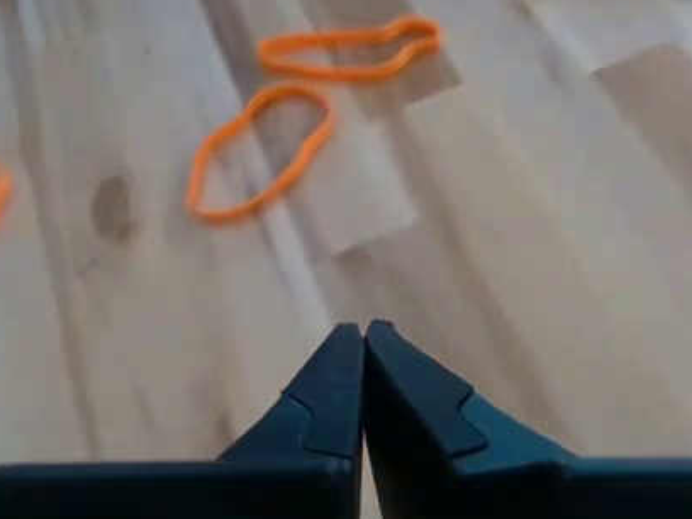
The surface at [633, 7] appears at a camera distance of 23.5 cm.
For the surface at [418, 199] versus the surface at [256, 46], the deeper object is the surface at [256, 46].
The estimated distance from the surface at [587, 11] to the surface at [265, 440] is 24.2 cm.
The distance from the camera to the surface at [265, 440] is 6.1 cm.
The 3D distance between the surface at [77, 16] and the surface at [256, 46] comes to 10.1 cm.
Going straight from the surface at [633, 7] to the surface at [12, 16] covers 29.6 cm.
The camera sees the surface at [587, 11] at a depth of 23.7 cm.
